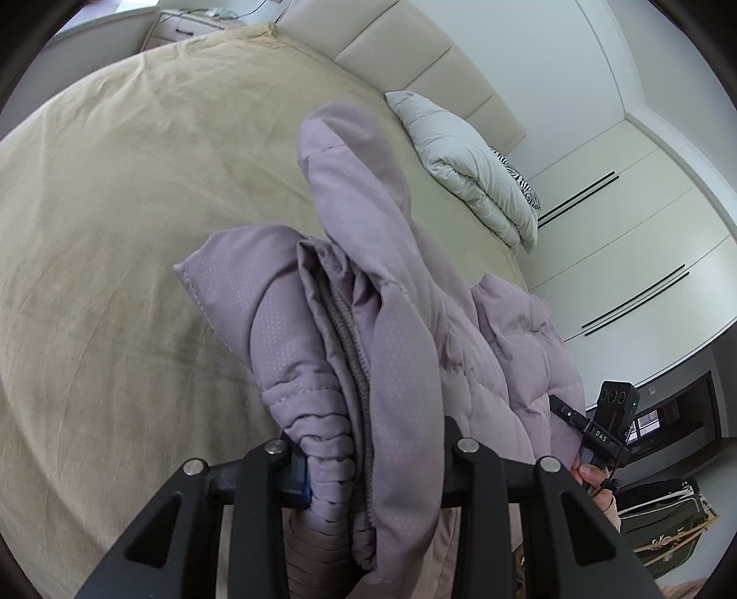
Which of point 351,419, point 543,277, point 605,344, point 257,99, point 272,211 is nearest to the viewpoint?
point 351,419

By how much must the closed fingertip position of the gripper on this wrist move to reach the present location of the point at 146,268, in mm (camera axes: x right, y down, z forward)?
(-151, -70, 16)

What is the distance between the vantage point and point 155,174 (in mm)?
175

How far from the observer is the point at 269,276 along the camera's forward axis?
0.098 meters

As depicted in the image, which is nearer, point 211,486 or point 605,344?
point 211,486

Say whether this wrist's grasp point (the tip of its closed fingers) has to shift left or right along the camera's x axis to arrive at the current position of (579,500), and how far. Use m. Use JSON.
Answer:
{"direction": "right", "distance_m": 0.055}

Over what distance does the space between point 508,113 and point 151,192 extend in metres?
1.985

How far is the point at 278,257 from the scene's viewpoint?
0.334 ft

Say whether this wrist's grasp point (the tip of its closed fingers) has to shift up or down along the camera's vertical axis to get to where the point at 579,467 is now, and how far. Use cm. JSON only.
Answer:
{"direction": "down", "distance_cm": 18.3}

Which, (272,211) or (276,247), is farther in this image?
(272,211)

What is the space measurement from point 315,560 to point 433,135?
3.746 ft

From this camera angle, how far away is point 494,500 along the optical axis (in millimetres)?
52

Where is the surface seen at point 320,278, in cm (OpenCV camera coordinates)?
(-1.8, -1.5, 10.3)

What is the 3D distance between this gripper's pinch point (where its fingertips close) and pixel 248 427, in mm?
90

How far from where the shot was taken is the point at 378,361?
0.244ft

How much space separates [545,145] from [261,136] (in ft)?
7.329

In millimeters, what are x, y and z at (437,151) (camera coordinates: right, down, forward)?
(238, -584, 836)

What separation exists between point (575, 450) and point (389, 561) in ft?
1.290

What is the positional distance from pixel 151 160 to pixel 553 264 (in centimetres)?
210.8

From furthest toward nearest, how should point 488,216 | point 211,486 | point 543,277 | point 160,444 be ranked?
1. point 543,277
2. point 488,216
3. point 160,444
4. point 211,486

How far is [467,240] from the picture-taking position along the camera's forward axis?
77.3 centimetres

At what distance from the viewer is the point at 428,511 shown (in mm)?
63

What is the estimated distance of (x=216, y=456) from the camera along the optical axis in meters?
0.138

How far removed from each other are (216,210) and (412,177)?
639 millimetres

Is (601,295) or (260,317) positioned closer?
(260,317)

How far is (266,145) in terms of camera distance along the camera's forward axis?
12.41 inches

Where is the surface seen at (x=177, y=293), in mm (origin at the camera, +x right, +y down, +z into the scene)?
(-127, -18, 155)
